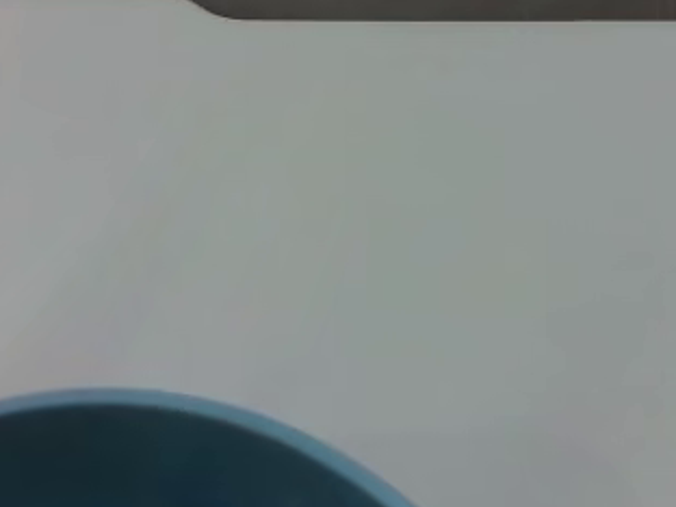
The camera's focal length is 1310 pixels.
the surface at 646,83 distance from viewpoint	45.2 centimeters
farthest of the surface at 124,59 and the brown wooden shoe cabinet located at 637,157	Not visible
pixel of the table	293,209
